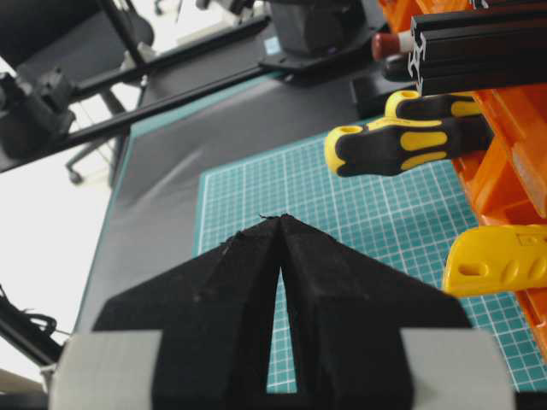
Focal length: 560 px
I'm trying to figure out how much farther back pixel [75, 124] is than pixel [106, 264]. Any idea in mm? -> 274
Find the depth of pixel [109, 274]. Answer in mm. -> 570
Pixel [484, 318] or pixel [279, 211], farther from camera? -> pixel [279, 211]
What distance separates pixel [255, 94] from the camera in mm? -> 707
Pixel [255, 94] and pixel [109, 274]: distance in mm? -> 293
